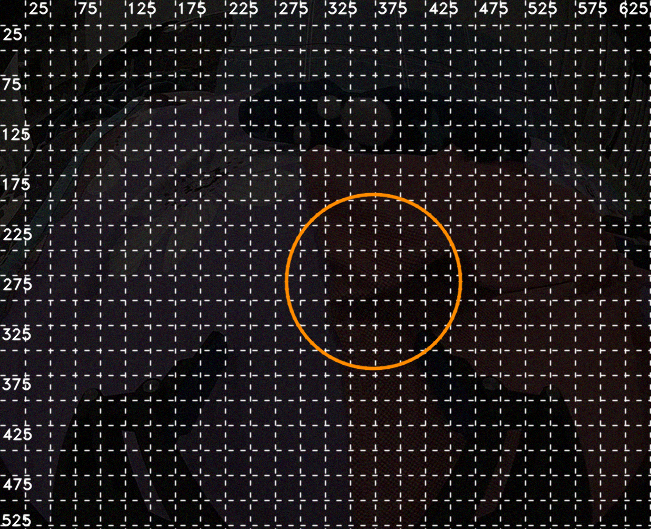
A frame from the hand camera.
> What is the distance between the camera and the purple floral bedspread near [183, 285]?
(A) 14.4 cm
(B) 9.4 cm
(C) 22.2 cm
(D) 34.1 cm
A
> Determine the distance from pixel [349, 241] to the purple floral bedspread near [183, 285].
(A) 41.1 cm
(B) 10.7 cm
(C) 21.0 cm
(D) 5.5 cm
B
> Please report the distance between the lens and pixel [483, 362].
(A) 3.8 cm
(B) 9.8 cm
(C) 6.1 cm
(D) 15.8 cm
B
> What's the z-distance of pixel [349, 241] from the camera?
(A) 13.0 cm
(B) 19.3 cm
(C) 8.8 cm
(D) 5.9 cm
A
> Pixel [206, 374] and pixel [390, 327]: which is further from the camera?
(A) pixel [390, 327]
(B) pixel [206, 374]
A
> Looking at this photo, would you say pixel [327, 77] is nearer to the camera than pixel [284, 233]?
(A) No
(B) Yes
A
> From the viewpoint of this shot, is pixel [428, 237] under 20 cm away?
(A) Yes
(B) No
A
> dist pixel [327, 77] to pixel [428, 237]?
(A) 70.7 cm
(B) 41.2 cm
A
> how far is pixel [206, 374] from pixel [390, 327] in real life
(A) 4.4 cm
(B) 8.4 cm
B
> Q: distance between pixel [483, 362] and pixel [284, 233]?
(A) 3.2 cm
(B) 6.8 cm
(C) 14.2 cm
C
